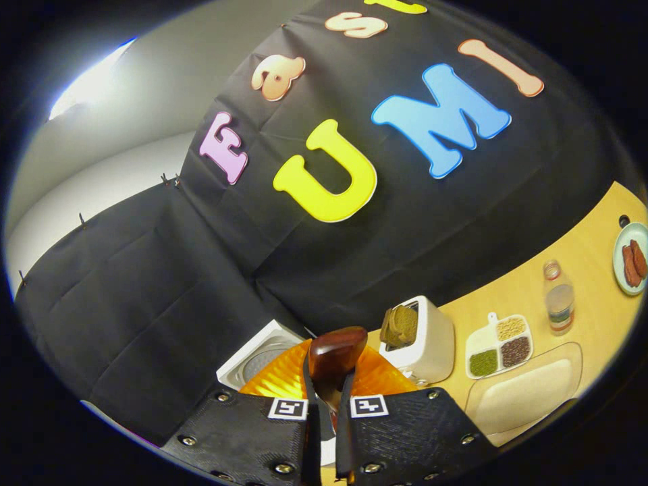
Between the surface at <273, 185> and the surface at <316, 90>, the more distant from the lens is the surface at <273, 185>.
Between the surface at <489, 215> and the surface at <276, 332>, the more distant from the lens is the surface at <489, 215>.
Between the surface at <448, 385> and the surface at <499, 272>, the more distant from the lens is the surface at <499, 272>.
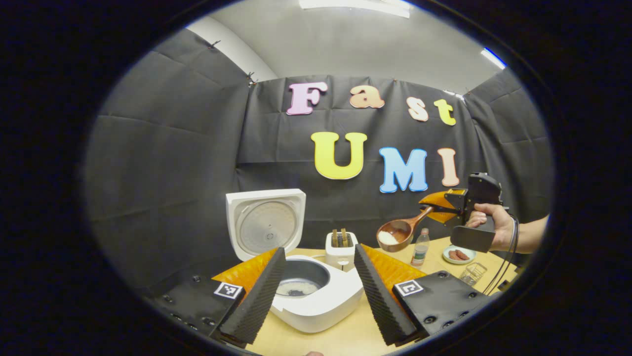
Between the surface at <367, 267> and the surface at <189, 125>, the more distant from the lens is the surface at <189, 125>.
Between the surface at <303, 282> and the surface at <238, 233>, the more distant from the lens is the surface at <303, 282>.
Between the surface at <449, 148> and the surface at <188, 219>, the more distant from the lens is the surface at <449, 148>.
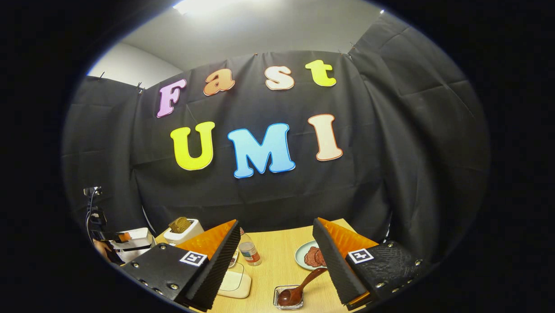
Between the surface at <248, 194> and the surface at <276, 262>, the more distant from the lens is the surface at <248, 194>.
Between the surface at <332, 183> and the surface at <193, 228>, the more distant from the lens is the surface at <332, 183>.
